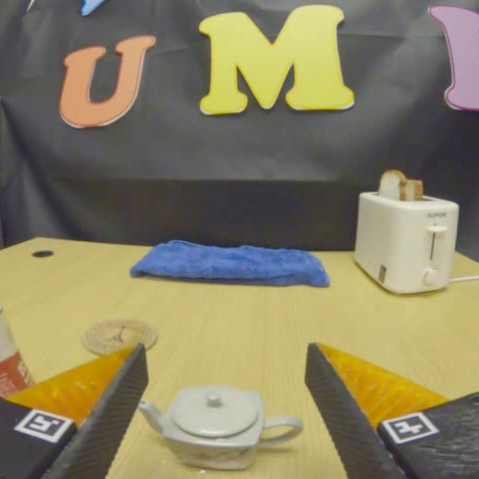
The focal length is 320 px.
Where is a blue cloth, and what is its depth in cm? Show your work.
Pixel: (249, 266)
Edges: (143, 258), (325, 270)
Apparent size = sqrt((325 - 143)^2 + (270 - 258)^2) = 182 px
Real size: about 35.9 cm
Depth = focal length * real size / apparent size = 320 * 35.9 / 182 = 63.1 cm
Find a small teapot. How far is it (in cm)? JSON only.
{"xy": [213, 424], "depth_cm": 14.6}
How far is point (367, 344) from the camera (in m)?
0.328
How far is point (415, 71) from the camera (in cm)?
56.5
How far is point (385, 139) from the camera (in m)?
0.627
